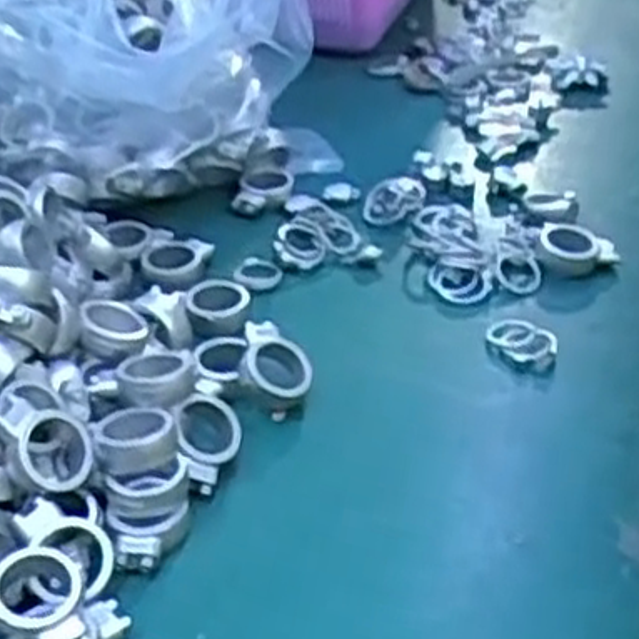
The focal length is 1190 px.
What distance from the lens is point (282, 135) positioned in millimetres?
565

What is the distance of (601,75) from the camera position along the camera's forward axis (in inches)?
25.15

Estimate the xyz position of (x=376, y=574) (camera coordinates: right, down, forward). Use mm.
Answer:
(17, 79, 373)

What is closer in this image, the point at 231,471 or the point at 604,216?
the point at 231,471

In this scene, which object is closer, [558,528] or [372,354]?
[558,528]

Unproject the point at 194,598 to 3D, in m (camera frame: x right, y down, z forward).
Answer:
(-0.037, 0.083, 0.359)

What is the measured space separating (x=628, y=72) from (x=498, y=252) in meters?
0.20

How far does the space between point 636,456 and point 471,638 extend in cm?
9.2

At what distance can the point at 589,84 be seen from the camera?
0.64 metres

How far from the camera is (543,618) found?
354 millimetres

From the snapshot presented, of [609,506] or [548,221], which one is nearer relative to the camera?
[609,506]

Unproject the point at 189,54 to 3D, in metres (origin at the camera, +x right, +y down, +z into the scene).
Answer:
(-0.047, -0.095, 0.422)

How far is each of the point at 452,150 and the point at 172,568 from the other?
28.5cm

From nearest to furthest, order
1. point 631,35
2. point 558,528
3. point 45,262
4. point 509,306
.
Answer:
point 558,528, point 45,262, point 509,306, point 631,35

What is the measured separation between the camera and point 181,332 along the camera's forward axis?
1.398 ft

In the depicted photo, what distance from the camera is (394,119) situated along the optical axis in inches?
24.27

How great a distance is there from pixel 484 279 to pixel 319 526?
0.481 ft

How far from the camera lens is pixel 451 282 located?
491 millimetres

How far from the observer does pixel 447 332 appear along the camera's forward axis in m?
0.47

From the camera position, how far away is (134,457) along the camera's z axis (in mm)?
371

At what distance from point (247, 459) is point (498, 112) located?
0.28m

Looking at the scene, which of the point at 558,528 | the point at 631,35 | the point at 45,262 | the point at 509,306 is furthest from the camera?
the point at 631,35

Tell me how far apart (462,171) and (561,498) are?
215mm
